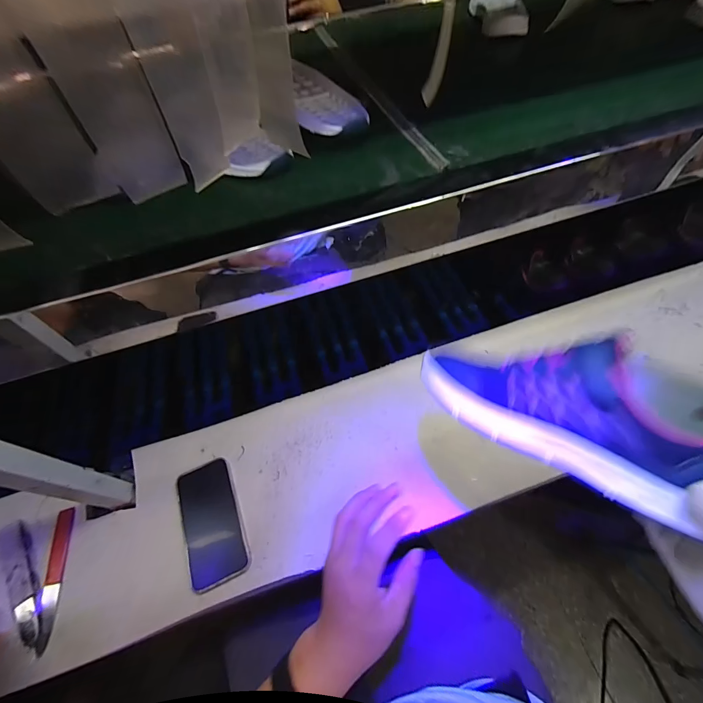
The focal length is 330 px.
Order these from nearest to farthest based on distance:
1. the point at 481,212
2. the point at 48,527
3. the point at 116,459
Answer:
the point at 48,527
the point at 116,459
the point at 481,212

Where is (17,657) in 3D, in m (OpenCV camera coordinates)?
(-0.411, 0.376, 0.410)

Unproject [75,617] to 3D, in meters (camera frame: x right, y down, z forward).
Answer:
(-0.357, 0.344, 0.431)

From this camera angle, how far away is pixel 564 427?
253mm

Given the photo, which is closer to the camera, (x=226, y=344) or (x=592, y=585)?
(x=226, y=344)

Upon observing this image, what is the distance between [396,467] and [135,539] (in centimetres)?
38.8

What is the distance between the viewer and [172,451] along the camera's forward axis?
20.99 inches

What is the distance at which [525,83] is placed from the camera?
25.13 inches

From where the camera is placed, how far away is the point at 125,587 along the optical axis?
1.466ft

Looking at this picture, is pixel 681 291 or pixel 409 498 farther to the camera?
pixel 681 291

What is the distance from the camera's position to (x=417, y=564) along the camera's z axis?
34.1 cm

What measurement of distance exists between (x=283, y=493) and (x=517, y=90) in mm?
846

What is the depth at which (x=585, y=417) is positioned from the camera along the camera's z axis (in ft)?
0.809

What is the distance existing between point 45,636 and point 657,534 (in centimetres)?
69.1

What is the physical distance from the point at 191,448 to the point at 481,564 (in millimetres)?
937

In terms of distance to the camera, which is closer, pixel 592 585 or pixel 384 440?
pixel 384 440

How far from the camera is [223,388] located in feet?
2.251

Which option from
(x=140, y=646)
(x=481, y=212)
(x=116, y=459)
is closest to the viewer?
(x=140, y=646)

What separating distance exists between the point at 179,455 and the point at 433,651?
19.71 inches

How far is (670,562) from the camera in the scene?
26.1cm

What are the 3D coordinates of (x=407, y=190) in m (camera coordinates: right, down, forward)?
(0.061, -0.177, 0.365)

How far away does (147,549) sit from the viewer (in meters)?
0.467

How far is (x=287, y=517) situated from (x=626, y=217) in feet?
2.850
